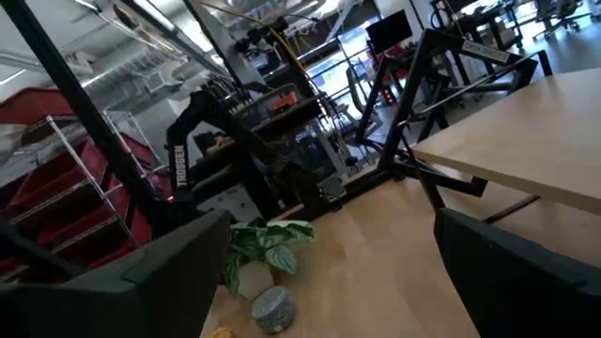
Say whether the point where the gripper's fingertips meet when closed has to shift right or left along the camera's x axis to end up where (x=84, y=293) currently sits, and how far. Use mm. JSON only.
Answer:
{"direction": "left", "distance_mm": 45}

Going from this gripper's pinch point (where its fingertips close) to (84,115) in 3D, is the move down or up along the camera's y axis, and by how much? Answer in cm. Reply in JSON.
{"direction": "up", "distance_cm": 15.0}

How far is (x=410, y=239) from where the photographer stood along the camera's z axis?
16.97 inches

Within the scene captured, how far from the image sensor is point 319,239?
600 millimetres

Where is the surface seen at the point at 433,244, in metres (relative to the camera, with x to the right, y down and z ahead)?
(0.171, 0.097, 0.395)

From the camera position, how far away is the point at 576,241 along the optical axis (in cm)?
28.5

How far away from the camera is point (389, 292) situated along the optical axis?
1.154 feet

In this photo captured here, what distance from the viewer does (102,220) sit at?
2.742 m

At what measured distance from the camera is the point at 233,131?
71.3 cm

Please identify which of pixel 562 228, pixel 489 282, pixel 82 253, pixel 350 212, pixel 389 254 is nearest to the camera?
pixel 489 282

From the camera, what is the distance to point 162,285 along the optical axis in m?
0.067

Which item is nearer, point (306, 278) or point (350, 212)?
point (306, 278)

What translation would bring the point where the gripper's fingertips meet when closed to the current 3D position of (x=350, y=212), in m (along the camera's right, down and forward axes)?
(0.092, 0.072, 0.540)

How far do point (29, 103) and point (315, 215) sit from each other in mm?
3429

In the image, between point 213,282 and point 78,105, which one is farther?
point 78,105

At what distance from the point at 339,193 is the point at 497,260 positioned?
2.362 ft

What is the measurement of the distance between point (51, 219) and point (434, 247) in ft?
11.421

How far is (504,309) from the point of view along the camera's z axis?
73 millimetres

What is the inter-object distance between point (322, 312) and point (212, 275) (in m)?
0.327

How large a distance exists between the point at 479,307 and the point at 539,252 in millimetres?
23

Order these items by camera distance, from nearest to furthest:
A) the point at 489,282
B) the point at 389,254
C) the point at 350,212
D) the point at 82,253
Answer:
the point at 489,282 < the point at 389,254 < the point at 350,212 < the point at 82,253

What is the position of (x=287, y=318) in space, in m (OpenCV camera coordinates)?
(-0.019, 0.191, 0.389)

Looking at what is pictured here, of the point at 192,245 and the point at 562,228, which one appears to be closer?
the point at 192,245

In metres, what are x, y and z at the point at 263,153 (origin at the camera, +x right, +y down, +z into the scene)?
(-0.095, -0.041, 0.739)

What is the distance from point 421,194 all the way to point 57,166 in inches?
137.51

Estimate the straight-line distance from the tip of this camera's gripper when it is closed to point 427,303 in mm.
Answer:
258

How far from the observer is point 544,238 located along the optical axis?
0.311 metres
